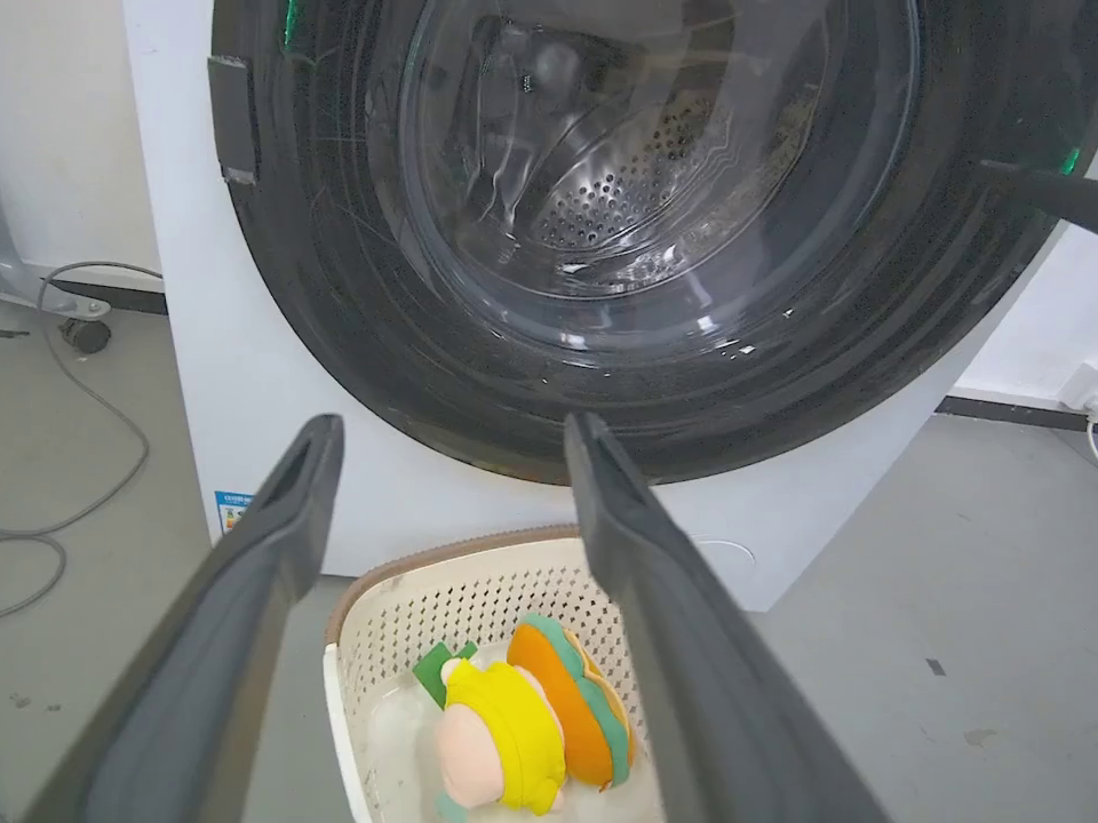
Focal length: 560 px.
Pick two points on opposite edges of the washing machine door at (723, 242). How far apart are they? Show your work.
Real size ≈ 48.7 cm
Opposite edges: (247, 242), (1043, 242)
Size in pixels = 1043 - 247 = 796 px
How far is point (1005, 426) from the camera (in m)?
1.095
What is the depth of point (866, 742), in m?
0.555
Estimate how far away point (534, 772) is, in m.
0.436
